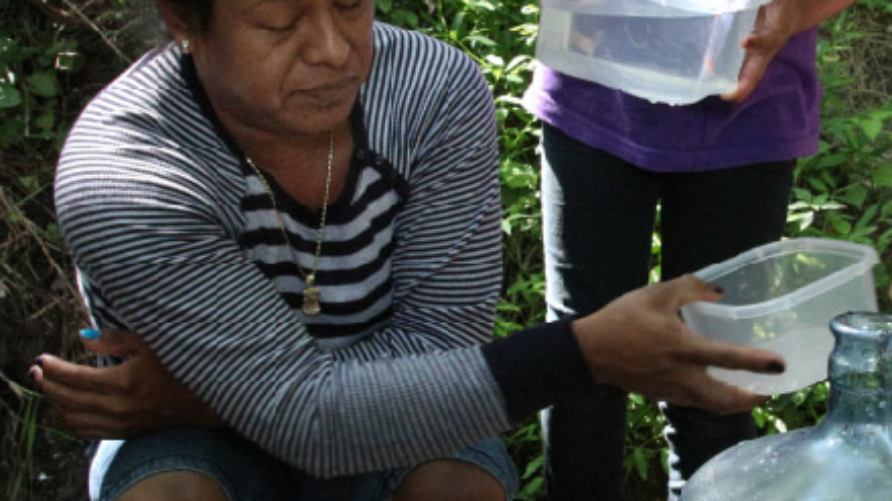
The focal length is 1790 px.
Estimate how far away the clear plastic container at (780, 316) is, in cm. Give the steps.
Opposite edges: (682, 309), (877, 309)
Physical size: about 25.9 cm
Size in pixels = 877 - 682 = 195 px
Depth = focal length * physical size / size in pixels = 1790 * 25.9 / 195 = 237.7 cm
